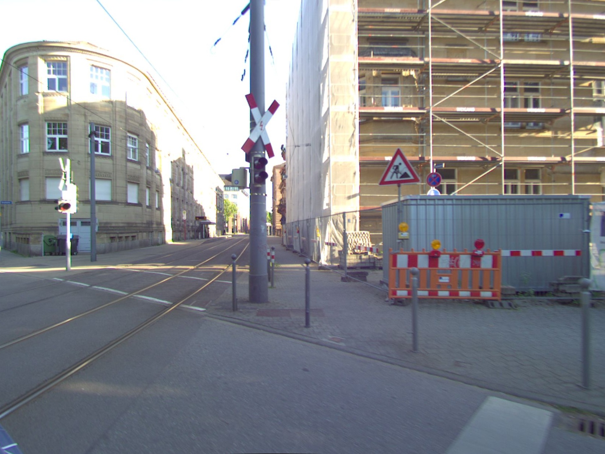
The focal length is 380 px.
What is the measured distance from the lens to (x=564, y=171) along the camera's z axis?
18.4m

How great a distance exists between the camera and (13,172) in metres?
29.0

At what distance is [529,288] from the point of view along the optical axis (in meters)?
8.58

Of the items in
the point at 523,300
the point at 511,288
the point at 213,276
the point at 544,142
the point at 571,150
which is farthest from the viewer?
the point at 544,142

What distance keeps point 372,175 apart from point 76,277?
41.2 feet

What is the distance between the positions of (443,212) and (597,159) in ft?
50.0

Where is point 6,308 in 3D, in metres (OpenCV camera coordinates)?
(-6.02, 1.60, 7.29)

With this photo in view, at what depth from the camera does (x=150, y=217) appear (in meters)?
36.2

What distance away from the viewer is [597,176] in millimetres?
18608

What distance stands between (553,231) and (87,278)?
13.4 meters

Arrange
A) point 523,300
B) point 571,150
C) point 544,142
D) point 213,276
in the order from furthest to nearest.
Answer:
1. point 544,142
2. point 571,150
3. point 213,276
4. point 523,300

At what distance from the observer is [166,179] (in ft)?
141

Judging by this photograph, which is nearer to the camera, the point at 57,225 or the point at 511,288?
the point at 511,288

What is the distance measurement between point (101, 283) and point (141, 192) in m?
24.4

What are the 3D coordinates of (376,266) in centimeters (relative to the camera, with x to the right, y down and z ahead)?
(278, 144, 1449)

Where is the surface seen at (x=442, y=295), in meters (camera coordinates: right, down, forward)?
(2.72, 1.29, 7.59)

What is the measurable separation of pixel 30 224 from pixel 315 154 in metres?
23.7

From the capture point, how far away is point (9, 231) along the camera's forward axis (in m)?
30.0

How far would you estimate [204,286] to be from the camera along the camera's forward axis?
10.5 metres

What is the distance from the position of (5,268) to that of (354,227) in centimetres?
1731

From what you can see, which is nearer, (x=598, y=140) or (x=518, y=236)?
(x=518, y=236)

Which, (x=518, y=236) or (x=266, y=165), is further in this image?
(x=518, y=236)

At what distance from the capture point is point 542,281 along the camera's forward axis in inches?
346
